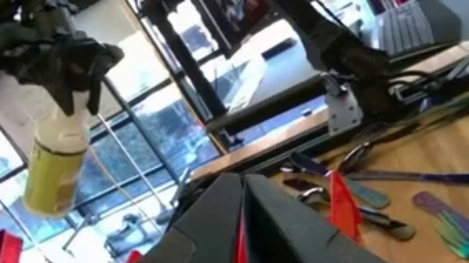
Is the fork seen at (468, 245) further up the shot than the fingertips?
No

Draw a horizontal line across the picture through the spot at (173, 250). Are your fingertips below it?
No

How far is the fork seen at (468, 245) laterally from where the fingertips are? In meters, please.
Right by 0.228 meters

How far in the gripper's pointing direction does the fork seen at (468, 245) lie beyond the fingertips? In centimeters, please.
23.8 centimeters

